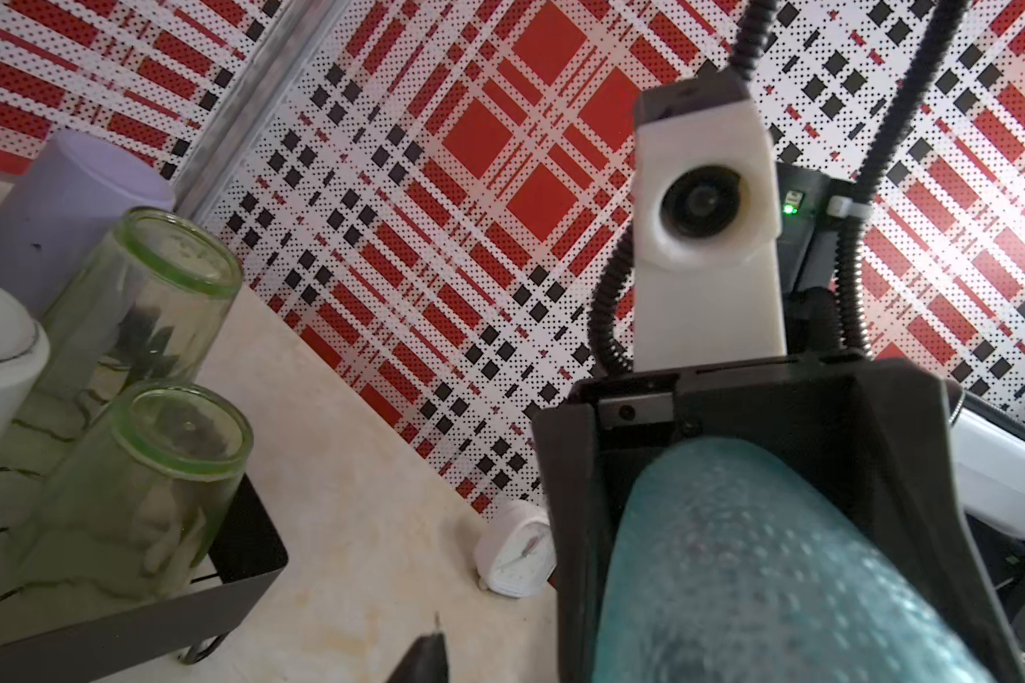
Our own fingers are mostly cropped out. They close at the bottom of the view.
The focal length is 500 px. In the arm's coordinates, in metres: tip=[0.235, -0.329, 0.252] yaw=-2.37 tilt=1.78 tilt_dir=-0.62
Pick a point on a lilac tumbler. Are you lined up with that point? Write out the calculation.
Lilac tumbler: at (87, 180)
Spot straight below the gripper: below the image
Error right in the image ≈ -0.272 m
Error up in the image ≈ 0.208 m
Image right, in the arm's axes = (cos(yaw), sin(yaw)) = (cos(-2.37), sin(-2.37)) = (-0.717, -0.697)
Image up, in the arm's axes = (-sin(yaw), cos(yaw)) = (0.697, -0.717)
Move = error right × image right + error up × image up = -0.272 × (-0.717, -0.697) + 0.208 × (0.697, -0.717) = (0.340, 0.040) m
New position = tip + move = (0.235, -0.329) + (0.340, 0.040) = (0.575, -0.289) m
Distance to move = √(0.340² + 0.040²) = 0.342 m
Lined up (within 0.02 m)? 0.342 ≥ 0.02, so no
